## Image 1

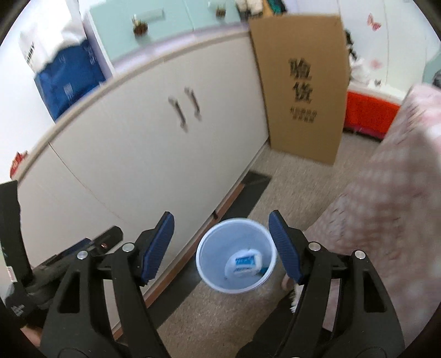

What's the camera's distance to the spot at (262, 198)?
34.7 inches
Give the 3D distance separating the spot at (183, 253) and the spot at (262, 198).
19.5 inches
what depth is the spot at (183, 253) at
28.7 inches
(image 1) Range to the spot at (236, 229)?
22.6 inches
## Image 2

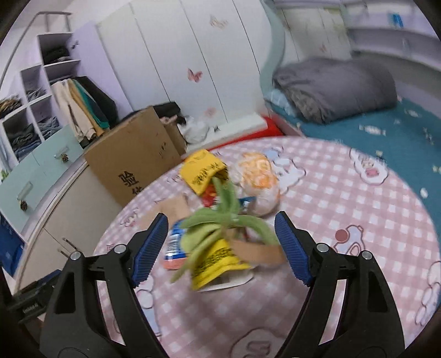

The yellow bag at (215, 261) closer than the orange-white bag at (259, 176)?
Yes
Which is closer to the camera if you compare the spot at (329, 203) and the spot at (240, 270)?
The spot at (240, 270)
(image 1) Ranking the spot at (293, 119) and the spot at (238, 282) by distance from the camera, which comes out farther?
The spot at (293, 119)
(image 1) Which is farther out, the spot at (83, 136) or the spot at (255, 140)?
The spot at (255, 140)
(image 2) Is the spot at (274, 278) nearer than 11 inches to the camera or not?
Yes
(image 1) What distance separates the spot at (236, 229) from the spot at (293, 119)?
25.8 inches
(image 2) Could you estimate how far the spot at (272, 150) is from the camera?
12.5 inches
